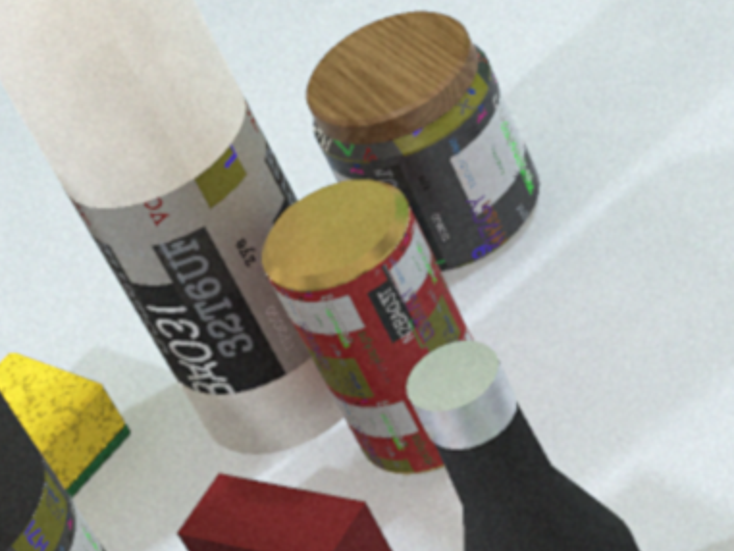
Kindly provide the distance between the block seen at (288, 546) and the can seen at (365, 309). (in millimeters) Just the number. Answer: 104
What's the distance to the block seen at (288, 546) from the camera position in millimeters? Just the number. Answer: 1024
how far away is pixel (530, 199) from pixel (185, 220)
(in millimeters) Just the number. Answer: 205
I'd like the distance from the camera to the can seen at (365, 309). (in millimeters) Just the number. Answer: 1015
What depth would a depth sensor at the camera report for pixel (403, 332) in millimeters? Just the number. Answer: 1028
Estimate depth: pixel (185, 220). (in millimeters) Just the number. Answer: 1042
